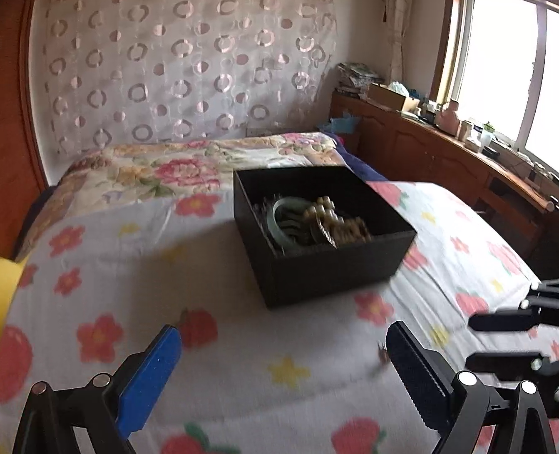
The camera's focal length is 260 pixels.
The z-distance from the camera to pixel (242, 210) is 227 mm.
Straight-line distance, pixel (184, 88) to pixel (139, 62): 418 mm.
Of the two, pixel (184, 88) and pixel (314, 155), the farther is pixel (184, 88).
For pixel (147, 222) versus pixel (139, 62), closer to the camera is pixel (147, 222).
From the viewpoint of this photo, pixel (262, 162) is 1087 mm away.
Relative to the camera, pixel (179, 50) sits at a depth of 1408 mm.
